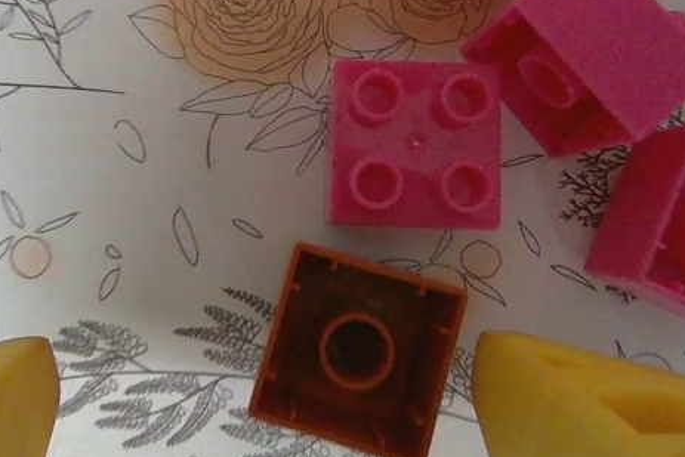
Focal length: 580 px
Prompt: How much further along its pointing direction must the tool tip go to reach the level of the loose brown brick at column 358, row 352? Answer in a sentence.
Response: To be level with the loose brown brick at column 358, row 352, the gripper must still advance 1.0 centimetres.

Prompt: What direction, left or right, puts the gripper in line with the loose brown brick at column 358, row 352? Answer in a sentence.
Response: In this image, the loose brown brick at column 358, row 352 sits on the gripper's right.

